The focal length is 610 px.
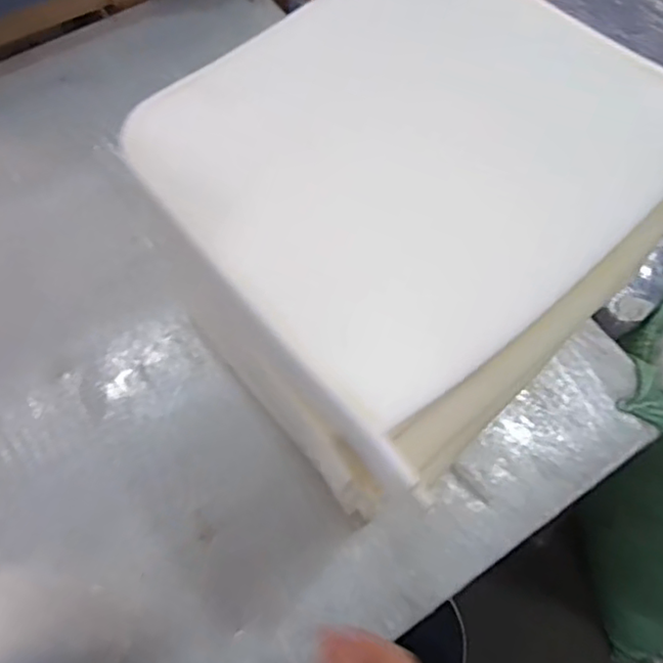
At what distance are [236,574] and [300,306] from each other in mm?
402

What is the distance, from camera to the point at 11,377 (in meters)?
0.845

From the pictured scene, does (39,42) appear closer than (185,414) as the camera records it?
No

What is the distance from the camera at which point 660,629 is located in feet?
4.332

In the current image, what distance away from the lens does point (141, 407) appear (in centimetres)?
84.6

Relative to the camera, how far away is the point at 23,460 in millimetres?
808

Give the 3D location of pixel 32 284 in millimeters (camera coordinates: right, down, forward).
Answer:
(-471, -74, 902)

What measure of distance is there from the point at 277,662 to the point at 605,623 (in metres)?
0.847

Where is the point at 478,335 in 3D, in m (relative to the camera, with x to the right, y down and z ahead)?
(0.118, -0.002, 0.530)

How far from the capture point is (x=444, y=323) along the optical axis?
1.779 ft

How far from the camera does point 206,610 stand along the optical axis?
0.768 m

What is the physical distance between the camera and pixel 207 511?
2.632ft

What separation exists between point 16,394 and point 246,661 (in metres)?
0.449

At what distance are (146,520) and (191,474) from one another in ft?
0.249

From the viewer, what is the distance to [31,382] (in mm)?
843

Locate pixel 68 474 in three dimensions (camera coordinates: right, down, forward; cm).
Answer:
(-35.2, 18.3, 80.6)

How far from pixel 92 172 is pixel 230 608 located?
69.4 centimetres

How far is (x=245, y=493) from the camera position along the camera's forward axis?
0.811 meters

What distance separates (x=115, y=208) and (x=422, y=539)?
2.161ft
